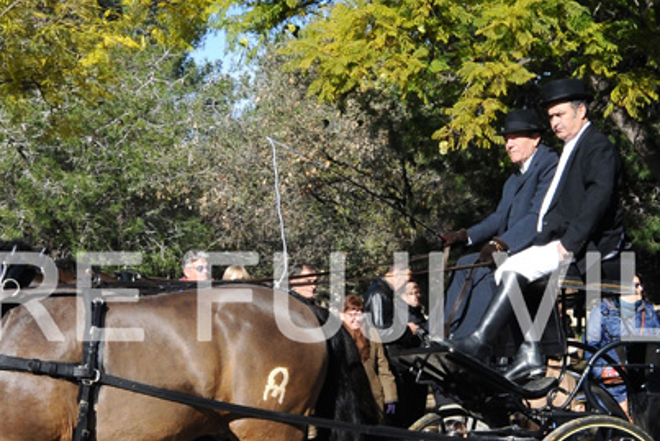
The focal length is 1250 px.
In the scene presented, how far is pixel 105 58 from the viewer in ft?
37.9

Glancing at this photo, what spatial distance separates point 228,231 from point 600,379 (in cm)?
2293

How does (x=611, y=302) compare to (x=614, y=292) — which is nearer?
(x=614, y=292)

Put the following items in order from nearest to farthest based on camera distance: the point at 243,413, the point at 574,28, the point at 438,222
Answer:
the point at 243,413, the point at 574,28, the point at 438,222

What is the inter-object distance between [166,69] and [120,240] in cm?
481

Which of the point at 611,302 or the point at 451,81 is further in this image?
the point at 451,81

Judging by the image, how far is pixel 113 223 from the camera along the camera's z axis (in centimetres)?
2379

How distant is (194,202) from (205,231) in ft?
9.81

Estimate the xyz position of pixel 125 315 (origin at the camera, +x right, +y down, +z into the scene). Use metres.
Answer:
(-0.98, 0.46, 6.04)

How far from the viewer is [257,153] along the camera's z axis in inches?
1125

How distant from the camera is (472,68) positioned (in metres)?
12.3

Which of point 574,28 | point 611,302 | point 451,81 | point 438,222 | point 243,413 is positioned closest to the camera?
point 243,413

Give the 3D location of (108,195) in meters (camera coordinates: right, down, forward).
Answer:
(-4.03, -0.44, 23.10)

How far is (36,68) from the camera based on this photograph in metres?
12.1

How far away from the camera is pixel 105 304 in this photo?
19.6 ft

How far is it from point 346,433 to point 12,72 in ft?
22.9

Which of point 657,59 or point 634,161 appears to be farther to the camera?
point 634,161

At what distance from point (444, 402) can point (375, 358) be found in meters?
0.90

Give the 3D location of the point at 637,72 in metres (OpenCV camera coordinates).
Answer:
(3.31, -1.58, 13.44)

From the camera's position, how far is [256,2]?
1614 cm

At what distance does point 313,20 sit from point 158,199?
9153mm

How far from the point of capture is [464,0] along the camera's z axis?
12.8 m

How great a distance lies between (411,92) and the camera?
44.9 feet
